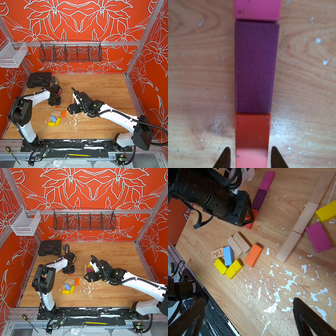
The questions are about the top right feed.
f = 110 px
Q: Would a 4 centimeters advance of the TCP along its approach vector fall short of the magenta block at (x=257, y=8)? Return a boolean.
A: false
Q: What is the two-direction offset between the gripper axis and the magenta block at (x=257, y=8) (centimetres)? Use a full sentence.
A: Depth aside, aligning with the magenta block at (x=257, y=8) needs a move of 0.4 centimeters right and 10.1 centimeters up.
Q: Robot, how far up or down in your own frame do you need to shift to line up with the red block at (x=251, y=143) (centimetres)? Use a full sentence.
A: In the tool frame, the up-or-down offset from the tool line to the red block at (x=251, y=143) is 1.2 centimeters up.
